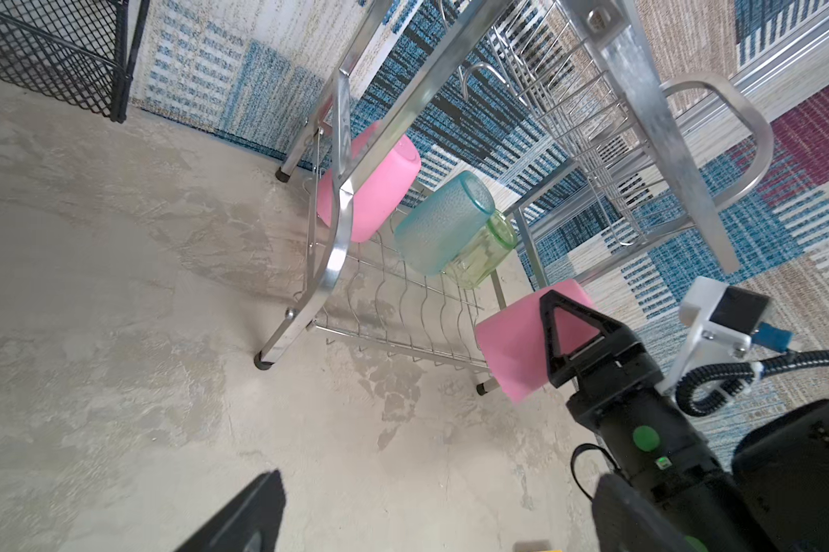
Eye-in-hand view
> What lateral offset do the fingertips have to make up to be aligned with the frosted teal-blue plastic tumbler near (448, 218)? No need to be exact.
2 cm to the right.
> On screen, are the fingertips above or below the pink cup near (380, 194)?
Below.
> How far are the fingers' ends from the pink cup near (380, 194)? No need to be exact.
29 cm.
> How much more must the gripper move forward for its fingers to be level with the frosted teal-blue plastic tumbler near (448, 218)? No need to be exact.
33 cm.
